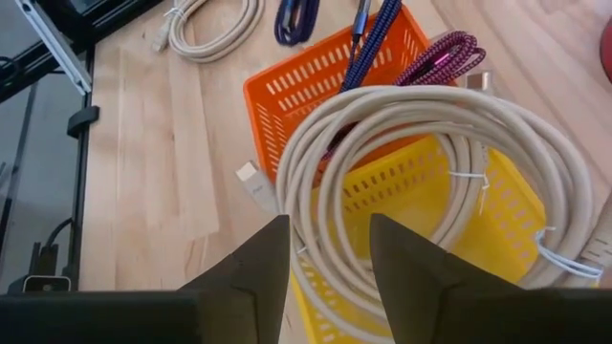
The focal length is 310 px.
fingertips to the small yellow plastic basket at x=396, y=187 along approach axis - 12 cm.
fingertips to the orange basket at x=290, y=89 along approach axis - 21 cm.
side offset the small yellow plastic basket at x=396, y=187 - Right 6 cm.
the orange basket at x=290, y=89 horizontal side vs hand - Left.
